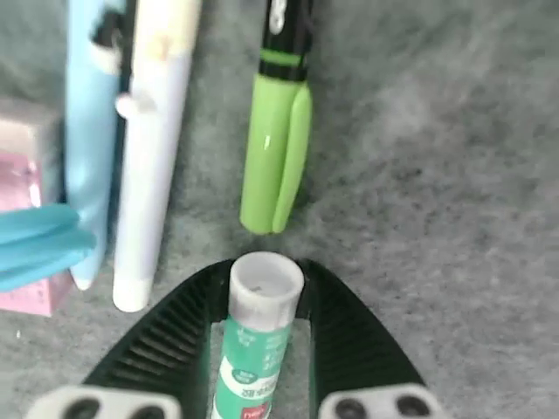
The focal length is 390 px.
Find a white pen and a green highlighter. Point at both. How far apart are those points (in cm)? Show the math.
White pen: at (157, 131), depth ≈ 9.4 cm
Green highlighter: at (278, 147), depth ≈ 9.3 cm
Offset across the image ≈ 2.9 cm
Depth offset = 9.4 - 9.3 = 0.1 cm
Distance = √(offset across the image² + depth offset²) = √(2.9² + 0.1²) = 2.9 cm
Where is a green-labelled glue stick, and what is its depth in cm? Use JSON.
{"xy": [258, 340], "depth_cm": 11.1}
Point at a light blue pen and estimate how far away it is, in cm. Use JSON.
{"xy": [88, 140], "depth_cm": 9.7}
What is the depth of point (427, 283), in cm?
12.3
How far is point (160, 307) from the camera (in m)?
0.100
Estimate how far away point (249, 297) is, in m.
0.104
